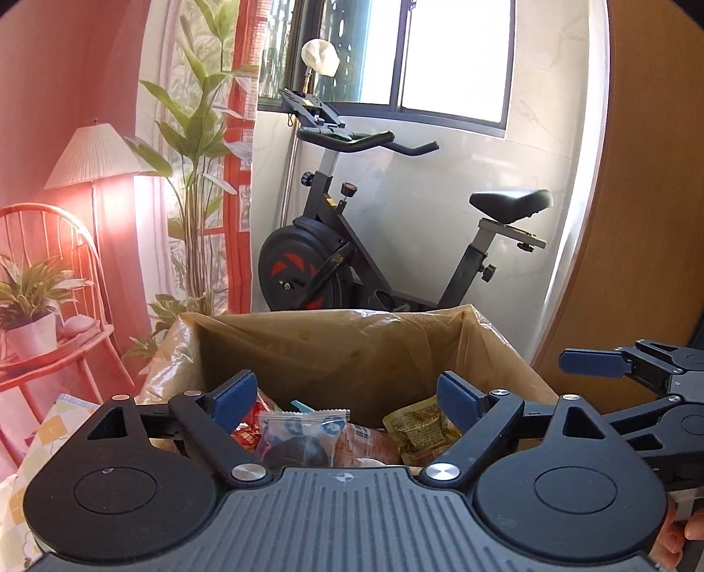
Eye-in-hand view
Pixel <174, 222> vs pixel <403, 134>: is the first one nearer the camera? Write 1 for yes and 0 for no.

1

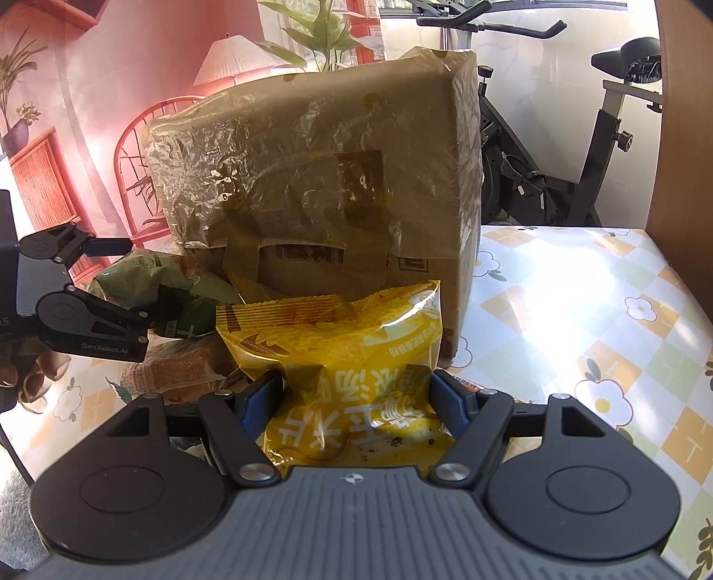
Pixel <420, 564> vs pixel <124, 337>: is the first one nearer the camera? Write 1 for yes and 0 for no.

1

